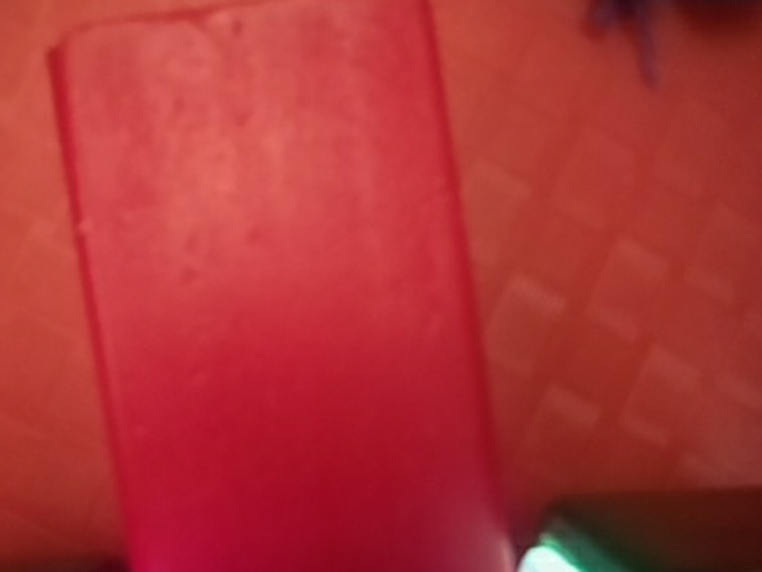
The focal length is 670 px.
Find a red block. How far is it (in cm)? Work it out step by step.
Position in the image: (260, 157)
Edges: (119, 457), (486, 403)
Size in pixels = √((486 − 119)² + (457 − 403)²) = 371 px
Physical size ≈ 2.7 cm
Depth = focal length × physical size ÷ size in pixels = 670 × 2.7 ÷ 371 = 4.9 cm
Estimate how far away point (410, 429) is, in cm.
4.9
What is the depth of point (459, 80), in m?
0.065
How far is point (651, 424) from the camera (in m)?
0.068
